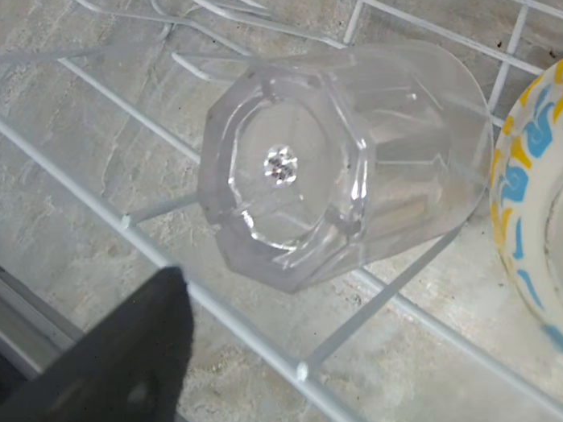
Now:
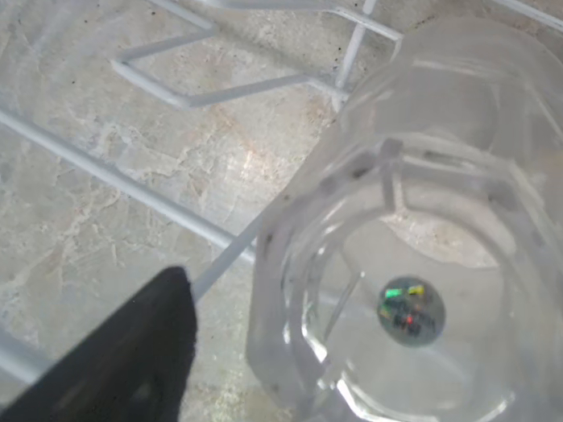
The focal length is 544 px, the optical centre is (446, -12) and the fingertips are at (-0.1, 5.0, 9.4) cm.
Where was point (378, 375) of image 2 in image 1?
[265, 211]
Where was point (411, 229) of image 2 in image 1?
[282, 114]
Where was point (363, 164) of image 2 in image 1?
[253, 69]
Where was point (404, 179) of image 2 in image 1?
[276, 80]
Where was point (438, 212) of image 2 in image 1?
[293, 101]
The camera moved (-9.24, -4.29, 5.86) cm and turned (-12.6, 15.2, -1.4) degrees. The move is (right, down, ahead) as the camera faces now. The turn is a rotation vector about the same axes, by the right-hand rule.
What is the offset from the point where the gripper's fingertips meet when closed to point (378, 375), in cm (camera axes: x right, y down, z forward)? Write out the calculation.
Match in image 1: (265, 211)
Lens distortion: small
Without the rotation = (265, 211) rotated by (12.6, -15.2, 1.4) degrees = (99, 94)
Parallax in y = 94 - 375 = -281 px
Pixels from centre = 94 - (-12) = 106 px
Depth = (focal length * move down - pixels from centre * move ahead) / parallax = (544 * (-4.29) - 106 * 5.86) / (-281) = (-2333.76 - 621.16) / (-281) = -2954.92 / (-281) = 10.5 cm
Right of the camera: about -1.3 cm
Down from the camera: about 7.0 cm
Offset = (right, down, depth) - fingertips = (-1.3, 7.0, 10.5) - (-0.1, 5.0, 9.4) = (-1.2, 2.0, 1.1) cm
Would the fingertips close on that exact spot? no
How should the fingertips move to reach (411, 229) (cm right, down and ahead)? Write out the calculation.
Match in image 1: (282, 114)
Lens distortion: small
Without the rotation = (282, 114) rotated by (12.6, -15.2, 1.4) degrees = (111, -7)
Parallax in x = 111 - 411 = -300 px
Pixels from centre = 111 - 446 = -335 px
Depth = (focal length * move right - pixels from centre * move ahead) / parallax = (544 * (-9.24) - (-335) * 5.86) / (-300) = (-5026.56 - (-1963.1)) / (-300) = -3063.46 / (-300) = 10.2 cm
Right of the camera: about -0.7 cm
Down from the camera: about 4.2 cm
Offset = (right, down, depth) - fingertips = (-0.7, 4.2, 10.2) - (-0.1, 5.0, 9.4) = (-0.6, -0.8, 0.8) cm
Would the fingertips close on that exact spot? maybe
